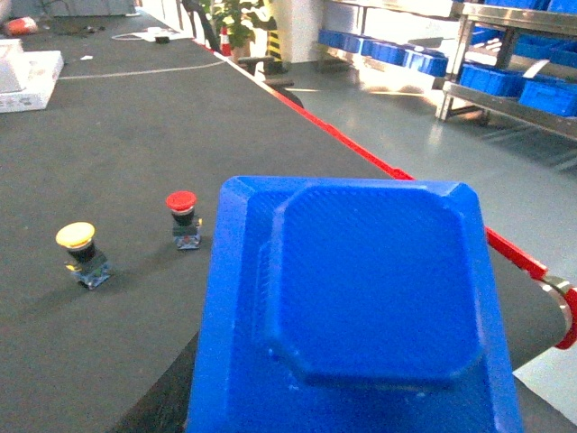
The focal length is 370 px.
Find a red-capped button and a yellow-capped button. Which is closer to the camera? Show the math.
Red-capped button: pixel (181, 200), depth ≈ 47.9 cm
Yellow-capped button: pixel (75, 234), depth ≈ 41.5 cm
Compare the depths: 41.5 < 47.9
Closer: yellow-capped button
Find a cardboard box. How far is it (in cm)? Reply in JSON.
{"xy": [47, 63], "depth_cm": 119.8}
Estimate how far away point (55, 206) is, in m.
0.60
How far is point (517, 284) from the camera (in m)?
0.48
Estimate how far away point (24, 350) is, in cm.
38.2
